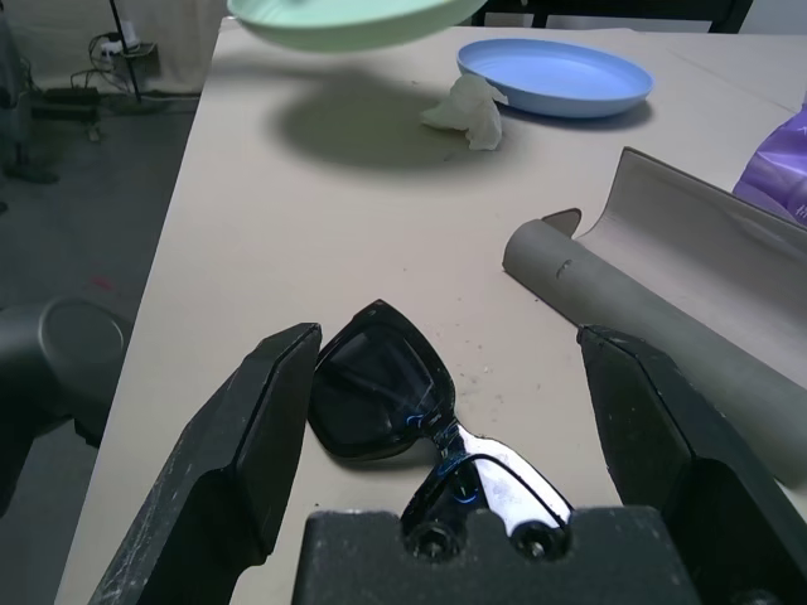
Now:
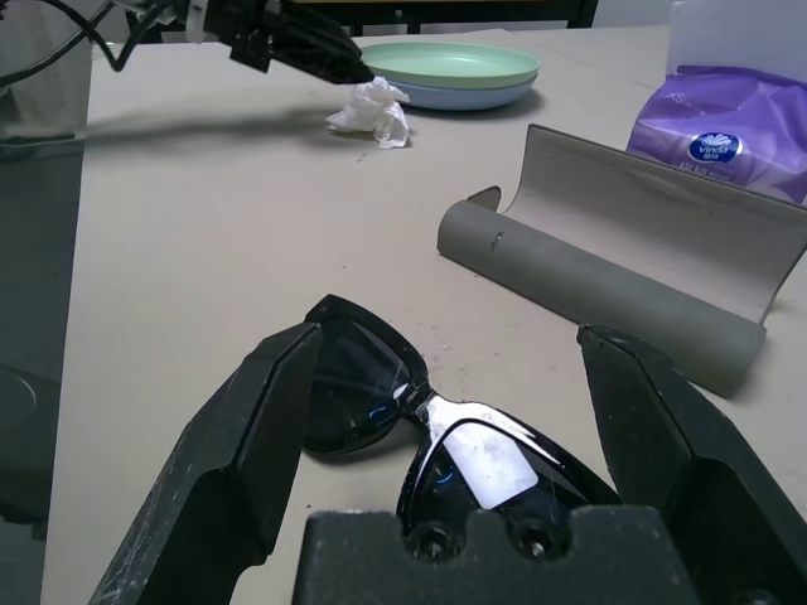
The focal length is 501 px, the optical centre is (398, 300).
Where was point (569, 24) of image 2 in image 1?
[712, 27]
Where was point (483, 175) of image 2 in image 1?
[574, 192]
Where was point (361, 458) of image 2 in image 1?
[377, 467]
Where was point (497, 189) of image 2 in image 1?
[577, 212]
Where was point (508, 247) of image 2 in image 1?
[574, 277]
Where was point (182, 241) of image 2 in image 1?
[259, 222]
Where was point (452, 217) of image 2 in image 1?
[522, 236]
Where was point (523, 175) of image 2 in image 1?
[610, 201]
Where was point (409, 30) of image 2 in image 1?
[534, 23]
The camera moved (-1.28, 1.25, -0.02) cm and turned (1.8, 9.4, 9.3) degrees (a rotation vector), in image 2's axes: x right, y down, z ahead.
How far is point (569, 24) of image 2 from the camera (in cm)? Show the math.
Same point in image 1: (712, 27)
Lens distortion: small
Without the rotation = (712, 27) rotated by (-1.8, -9.4, -9.3) degrees = (563, 30)
Disparity in x = 563 − 569 = -6 px, too small to triangulate
Estimated depth ≈ 139.3 cm
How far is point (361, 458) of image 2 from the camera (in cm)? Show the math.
Same point in image 1: (377, 467)
Lens distortion: small
Without the rotation = (377, 467) rotated by (-1.8, -9.4, -9.3) degrees = (323, 496)
Disparity in x = 323 − 361 = -38 px
Pixels from centre = 323 − 398 = -75 px
Depth = (focal length × move right − pixels from centre × move ahead) / disparity = (501 × (-1.28) − (-75) × (-0.02)) / (-38) = (-641.28 − 1.5) / (-38) = -642.78 / (-38) = 16.9 cm
